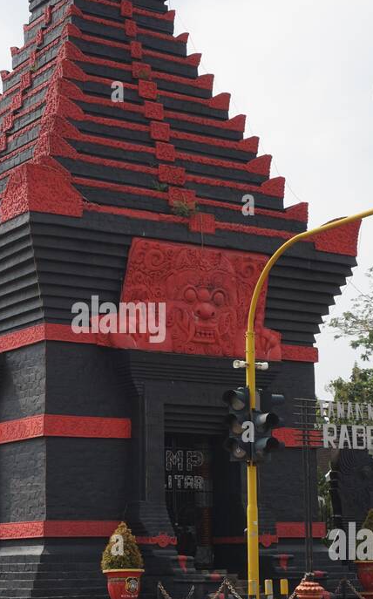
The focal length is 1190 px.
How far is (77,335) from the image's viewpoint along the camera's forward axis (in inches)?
1123

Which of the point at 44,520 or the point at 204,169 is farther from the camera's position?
the point at 204,169

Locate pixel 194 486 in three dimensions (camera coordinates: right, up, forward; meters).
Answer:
(0.22, -4.92, 31.23)

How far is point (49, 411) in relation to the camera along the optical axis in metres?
27.8

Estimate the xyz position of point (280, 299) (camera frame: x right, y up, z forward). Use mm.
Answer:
(2547, -6, 32616)

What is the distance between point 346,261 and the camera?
3369 centimetres

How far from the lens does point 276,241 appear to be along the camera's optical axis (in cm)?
3209

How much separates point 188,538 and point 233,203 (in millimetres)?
9055

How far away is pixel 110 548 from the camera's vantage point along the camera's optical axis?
2561cm

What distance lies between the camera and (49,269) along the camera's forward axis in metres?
28.1

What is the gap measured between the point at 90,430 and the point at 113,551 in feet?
12.4

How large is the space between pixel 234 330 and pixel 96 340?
148 inches

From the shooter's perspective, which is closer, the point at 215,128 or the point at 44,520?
the point at 44,520

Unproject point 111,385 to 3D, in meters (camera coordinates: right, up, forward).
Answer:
(-1.82, -2.10, 28.89)

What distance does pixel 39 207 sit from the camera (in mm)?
27776

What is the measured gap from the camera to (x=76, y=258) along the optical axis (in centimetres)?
2856

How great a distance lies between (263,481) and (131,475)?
4.00 metres

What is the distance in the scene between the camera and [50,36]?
1315 inches

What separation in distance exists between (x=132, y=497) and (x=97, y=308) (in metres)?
4.66

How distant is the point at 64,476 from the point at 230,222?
847 cm
